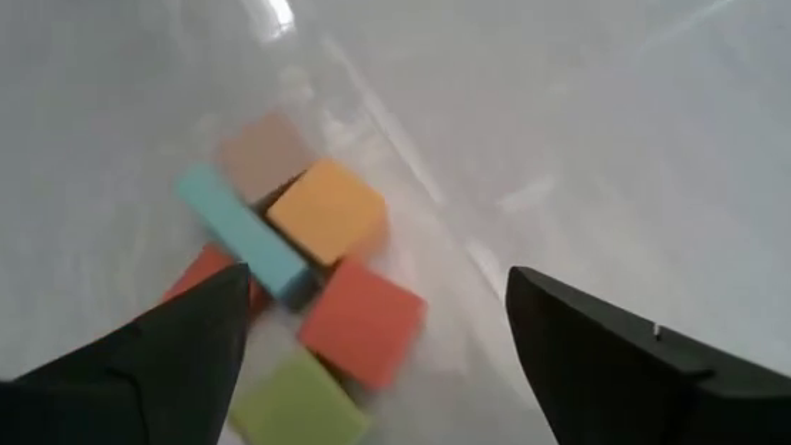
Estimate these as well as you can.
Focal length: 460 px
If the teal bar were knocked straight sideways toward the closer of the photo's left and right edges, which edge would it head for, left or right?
Left.
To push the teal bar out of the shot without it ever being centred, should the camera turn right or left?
Right.
